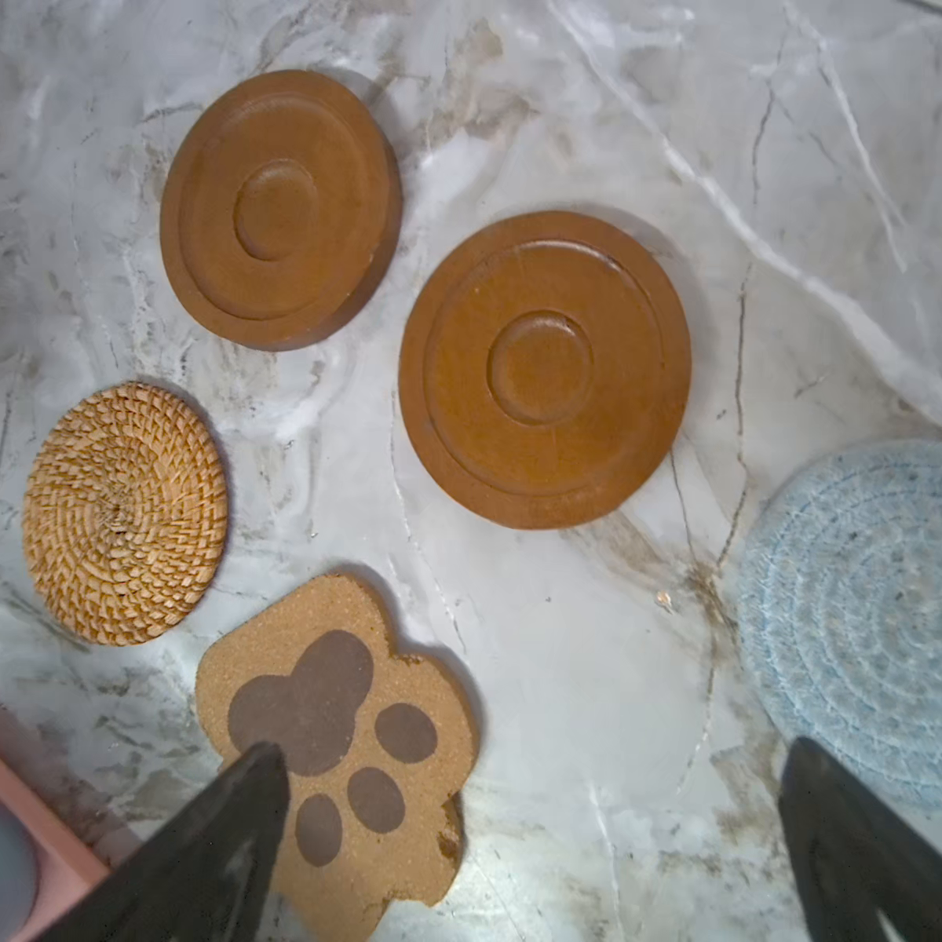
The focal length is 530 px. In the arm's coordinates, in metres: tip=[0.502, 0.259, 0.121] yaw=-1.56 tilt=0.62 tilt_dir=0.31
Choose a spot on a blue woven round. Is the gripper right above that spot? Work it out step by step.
Blue woven round: pixel (923, 626)
Spot straight below the gripper: (591, 654)
Error right in the image ~ 0.104 m
Error up in the image ~ 0.014 m
Image right, in the arm's axes = (cos(yaw), sin(yaw)) = (cos(-1.56), sin(-1.56)) = (0.011, -1.000)
Image up, in the arm's axes = (-sin(yaw), cos(yaw)) = (1.000, 0.011)
Move = error right * image right + error up * image up = 0.104 * (0.011, -1.000) + 0.014 * (1.000, 0.011) = (0.015, -0.104) m
New position = tip + move = (0.502, 0.259) + (0.015, -0.104) = (0.517, 0.155) m
Length of the move = sqrt(0.015**2 + (-0.104)**2) = 0.105 m
Lined up (within 0.02 m)? 0.105 >= 0.02, so no
